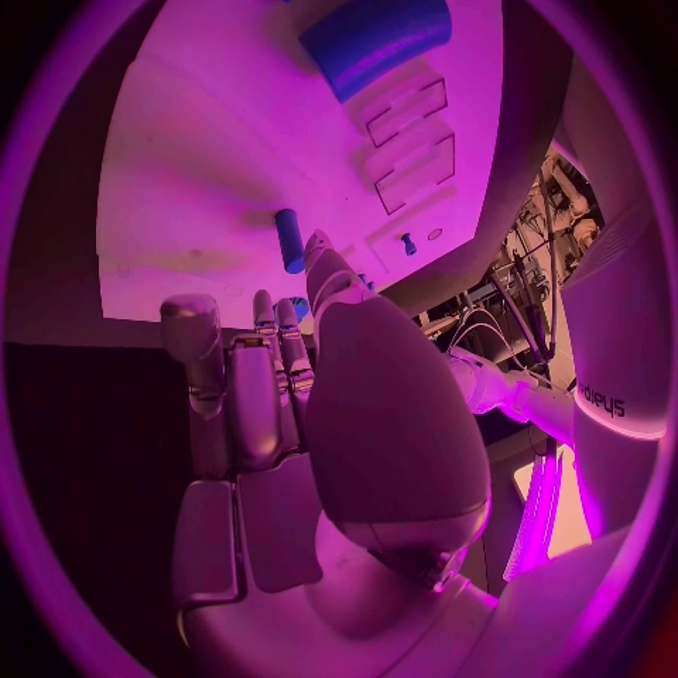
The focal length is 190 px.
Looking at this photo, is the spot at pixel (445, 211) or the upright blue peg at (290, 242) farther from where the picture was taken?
the spot at pixel (445, 211)
